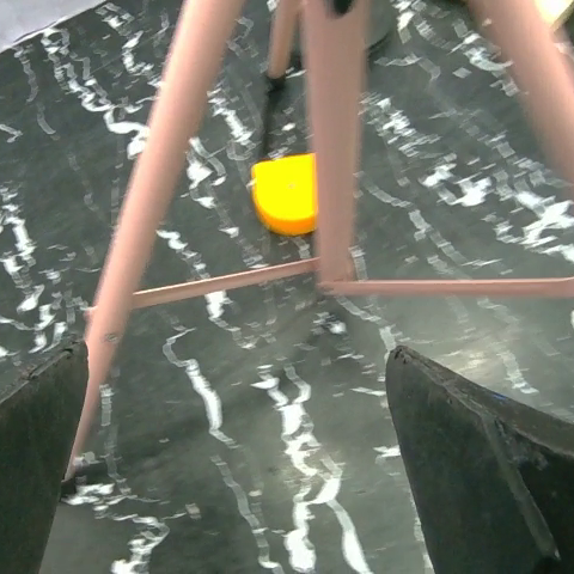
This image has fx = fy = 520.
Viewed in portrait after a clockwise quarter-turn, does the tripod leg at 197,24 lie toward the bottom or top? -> Top.
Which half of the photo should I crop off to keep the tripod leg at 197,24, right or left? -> Right.
